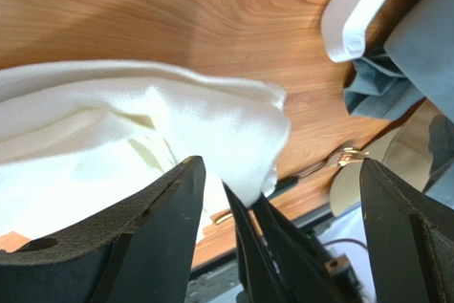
(1) Figure out the distance from the fingertips to the white cloth at (x=39, y=140).
Solution: 0.094 meters.
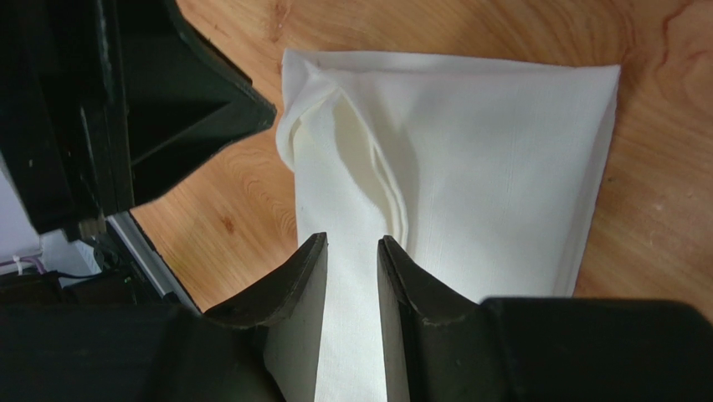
(2) Figure out the distance from the fingertips to the white cloth at (x=444, y=148).
Solution: 0.072 meters.
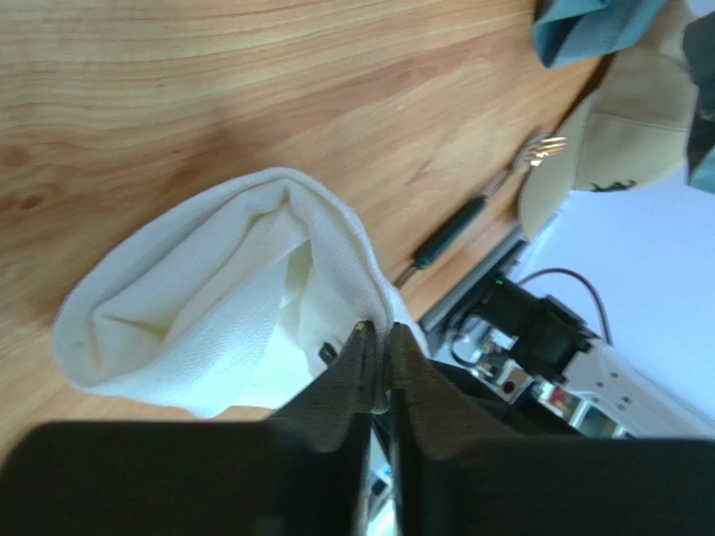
(3) Figure out the distance from the fingertips to the white cloth at (x=198, y=318).
Solution: 0.055 meters.
